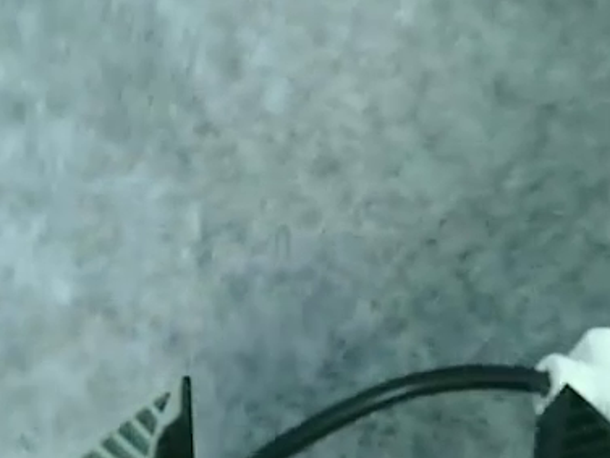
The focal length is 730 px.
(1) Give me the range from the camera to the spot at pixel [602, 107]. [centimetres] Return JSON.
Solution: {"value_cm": 14.1}
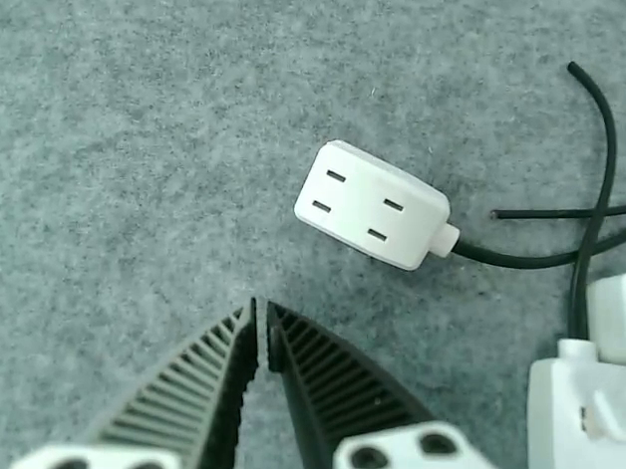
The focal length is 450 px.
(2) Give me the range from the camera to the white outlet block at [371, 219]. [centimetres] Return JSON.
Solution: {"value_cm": 15.6}
